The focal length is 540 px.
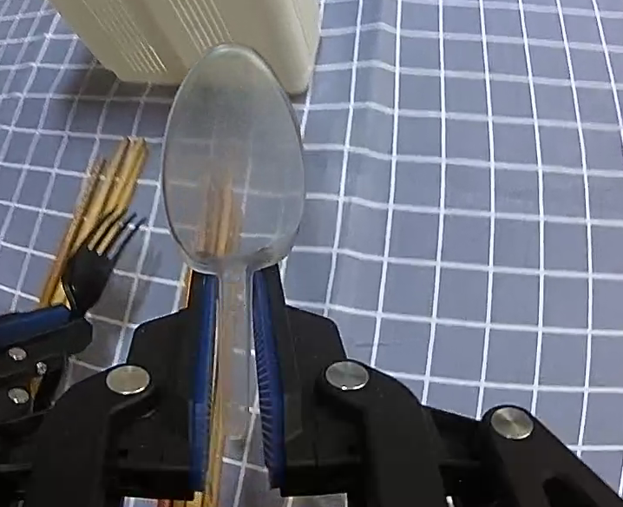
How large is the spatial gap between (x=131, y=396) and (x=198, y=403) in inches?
0.41

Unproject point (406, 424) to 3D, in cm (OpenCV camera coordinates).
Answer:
(1.4, 2.6, 7.6)

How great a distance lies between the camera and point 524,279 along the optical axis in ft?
0.809

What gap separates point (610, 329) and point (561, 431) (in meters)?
0.053

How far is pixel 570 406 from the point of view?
0.738 feet

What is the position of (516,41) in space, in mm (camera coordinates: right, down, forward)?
(126, -118, 283)

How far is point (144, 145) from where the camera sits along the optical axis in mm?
303

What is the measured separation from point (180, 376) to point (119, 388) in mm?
11

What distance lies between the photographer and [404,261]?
0.850 feet

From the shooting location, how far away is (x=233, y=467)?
24.2 cm

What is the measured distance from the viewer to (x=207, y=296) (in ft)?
0.355

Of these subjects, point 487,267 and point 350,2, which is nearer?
point 487,267

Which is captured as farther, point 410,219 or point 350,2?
point 350,2

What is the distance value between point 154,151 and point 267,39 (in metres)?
0.101

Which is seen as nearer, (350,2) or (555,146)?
(555,146)

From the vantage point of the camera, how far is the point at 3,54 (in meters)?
0.356

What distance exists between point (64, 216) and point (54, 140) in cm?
6.0

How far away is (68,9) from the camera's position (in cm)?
24.5

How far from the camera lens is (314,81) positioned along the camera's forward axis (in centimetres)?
29.7

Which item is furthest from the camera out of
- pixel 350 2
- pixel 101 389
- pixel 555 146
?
pixel 350 2

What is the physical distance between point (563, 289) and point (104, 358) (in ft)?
0.772

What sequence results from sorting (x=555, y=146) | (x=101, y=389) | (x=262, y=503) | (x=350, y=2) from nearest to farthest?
(x=101, y=389) → (x=262, y=503) → (x=555, y=146) → (x=350, y=2)

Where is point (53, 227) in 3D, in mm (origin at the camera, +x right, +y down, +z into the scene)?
(-155, -11, 297)
